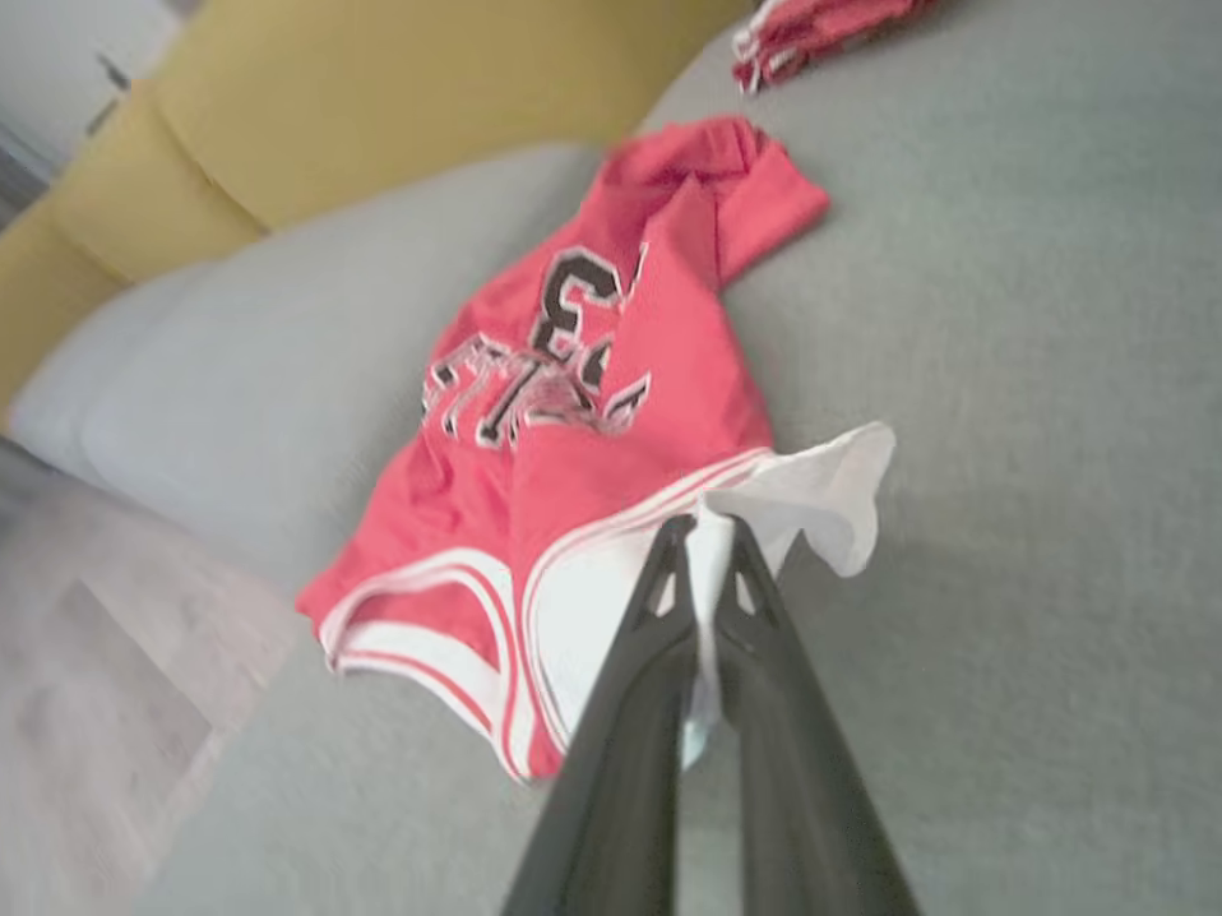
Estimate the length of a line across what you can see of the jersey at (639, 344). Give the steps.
True span ≈ 33.4 cm
Endpoints: (414, 679), (775, 143)
Apparent span = √((775 − 414)² + (679 − 143)²) = 646 px
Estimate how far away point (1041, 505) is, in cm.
20.4
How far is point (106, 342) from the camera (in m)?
1.44
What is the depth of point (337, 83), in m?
0.88
